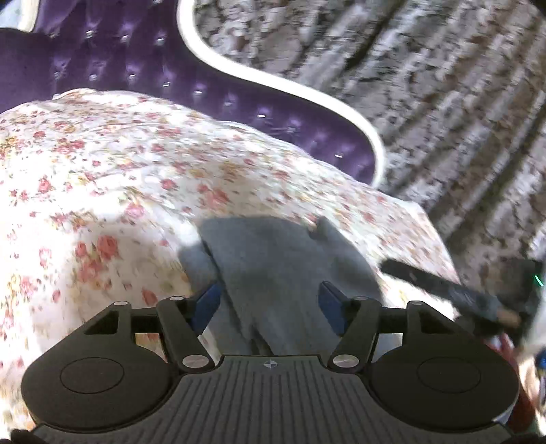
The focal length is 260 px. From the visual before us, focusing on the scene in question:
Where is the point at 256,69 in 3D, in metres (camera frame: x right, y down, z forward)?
(-0.039, -0.439, 0.609)

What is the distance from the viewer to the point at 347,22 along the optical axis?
0.499 meters

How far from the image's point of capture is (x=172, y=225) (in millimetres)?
270

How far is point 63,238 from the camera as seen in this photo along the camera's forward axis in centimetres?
19.3

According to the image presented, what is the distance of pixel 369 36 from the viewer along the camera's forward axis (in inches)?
20.50

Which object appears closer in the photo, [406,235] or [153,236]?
[153,236]

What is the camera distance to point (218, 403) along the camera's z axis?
0.048 metres

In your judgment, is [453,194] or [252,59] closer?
[252,59]

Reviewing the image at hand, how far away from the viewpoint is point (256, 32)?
1.855 feet

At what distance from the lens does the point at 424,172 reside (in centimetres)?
83.3

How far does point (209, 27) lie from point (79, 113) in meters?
0.417

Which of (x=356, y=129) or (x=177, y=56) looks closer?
(x=177, y=56)

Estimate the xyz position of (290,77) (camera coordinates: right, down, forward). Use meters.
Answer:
(0.057, -0.431, 0.638)

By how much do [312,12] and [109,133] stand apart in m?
0.580

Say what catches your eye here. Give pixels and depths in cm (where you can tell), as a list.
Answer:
- floral bedspread (102, 164): 28.1 cm
- grey garment (273, 270)

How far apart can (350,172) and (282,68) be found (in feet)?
1.310

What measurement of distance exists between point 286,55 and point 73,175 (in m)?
0.614

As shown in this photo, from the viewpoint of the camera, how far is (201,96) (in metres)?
0.595
